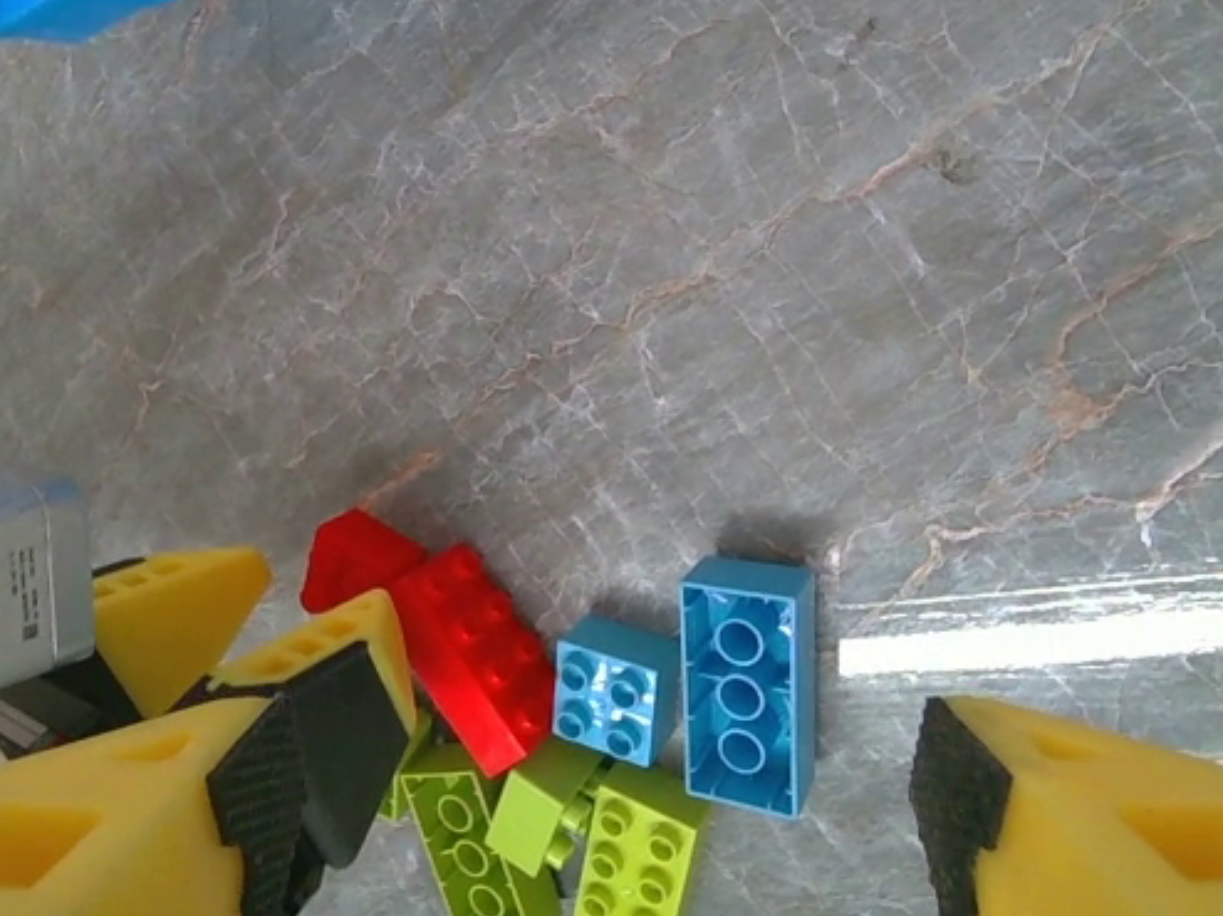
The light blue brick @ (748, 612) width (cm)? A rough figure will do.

3 centimetres

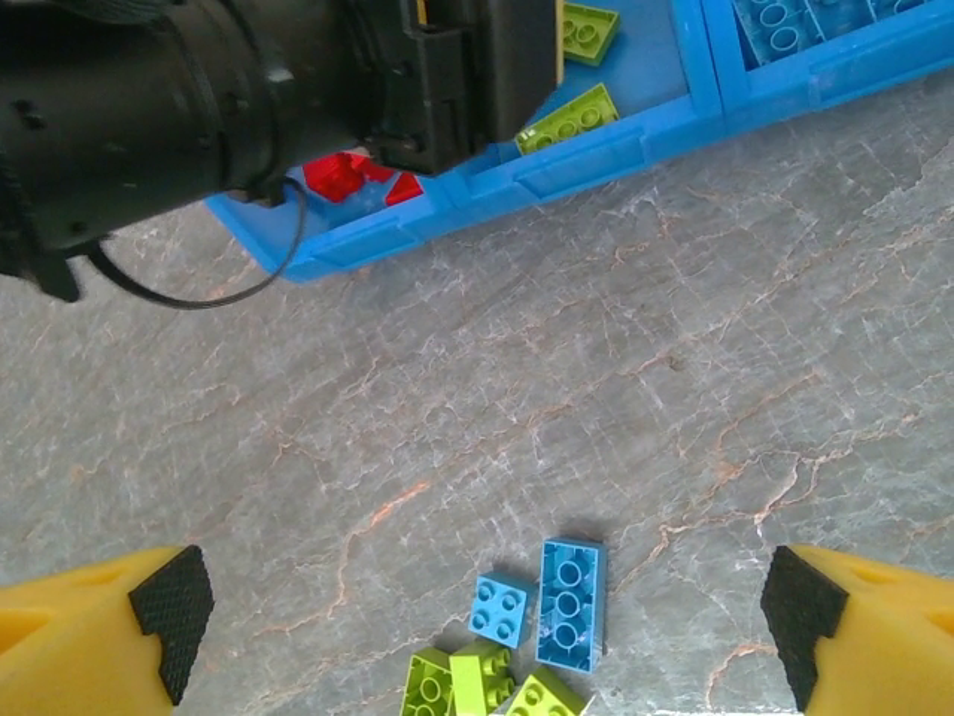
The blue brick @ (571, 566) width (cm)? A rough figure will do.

4 centimetres

